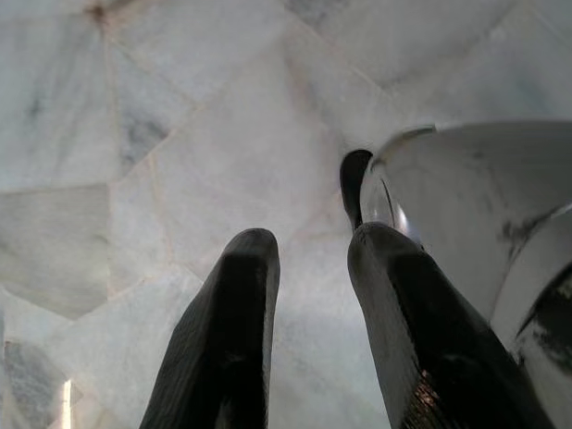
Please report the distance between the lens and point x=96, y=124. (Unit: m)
~0.704 meters.

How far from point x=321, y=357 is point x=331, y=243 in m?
~0.209 meters.

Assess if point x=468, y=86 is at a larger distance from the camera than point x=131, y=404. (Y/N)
N.

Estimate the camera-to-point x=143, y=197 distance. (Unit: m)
~0.703 meters.

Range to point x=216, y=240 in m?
~0.690 meters.

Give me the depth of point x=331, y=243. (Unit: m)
~0.662 meters.

